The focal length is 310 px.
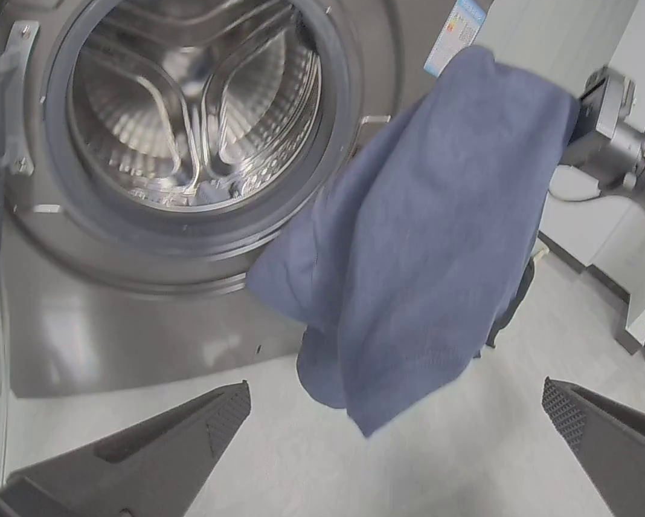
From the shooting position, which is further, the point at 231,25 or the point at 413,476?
the point at 413,476

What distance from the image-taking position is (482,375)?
80.5 centimetres

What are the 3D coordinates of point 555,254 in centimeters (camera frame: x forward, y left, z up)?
(201.5, -179.4, 0.0)

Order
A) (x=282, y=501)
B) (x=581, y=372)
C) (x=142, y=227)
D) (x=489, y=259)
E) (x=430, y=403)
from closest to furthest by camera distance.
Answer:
(x=489, y=259) < (x=142, y=227) < (x=282, y=501) < (x=430, y=403) < (x=581, y=372)

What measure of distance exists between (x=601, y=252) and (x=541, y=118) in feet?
8.403

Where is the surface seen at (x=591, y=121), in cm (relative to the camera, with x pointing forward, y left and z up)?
(14.5, -17.3, 8.9)

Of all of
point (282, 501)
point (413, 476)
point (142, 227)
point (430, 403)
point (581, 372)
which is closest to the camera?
point (142, 227)

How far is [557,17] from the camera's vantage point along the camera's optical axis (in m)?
0.961

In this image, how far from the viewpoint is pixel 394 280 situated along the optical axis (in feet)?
0.631

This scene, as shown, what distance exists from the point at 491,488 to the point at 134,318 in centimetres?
73.6

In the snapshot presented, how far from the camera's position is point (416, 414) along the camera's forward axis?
65.3cm

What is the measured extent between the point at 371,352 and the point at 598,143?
208 mm

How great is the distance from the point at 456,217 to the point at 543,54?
5.453ft

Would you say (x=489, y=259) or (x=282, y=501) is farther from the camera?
(x=282, y=501)

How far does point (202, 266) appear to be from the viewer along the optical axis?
1.333 ft

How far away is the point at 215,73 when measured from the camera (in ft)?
1.619

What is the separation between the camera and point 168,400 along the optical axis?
1.716ft

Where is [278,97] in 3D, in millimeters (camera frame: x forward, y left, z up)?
(604, 101, 328)

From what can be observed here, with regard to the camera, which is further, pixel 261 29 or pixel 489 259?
pixel 261 29

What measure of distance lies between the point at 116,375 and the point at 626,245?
2.837 m

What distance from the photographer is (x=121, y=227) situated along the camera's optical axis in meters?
0.327

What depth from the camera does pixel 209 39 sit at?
451 millimetres

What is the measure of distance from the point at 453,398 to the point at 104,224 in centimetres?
78.8
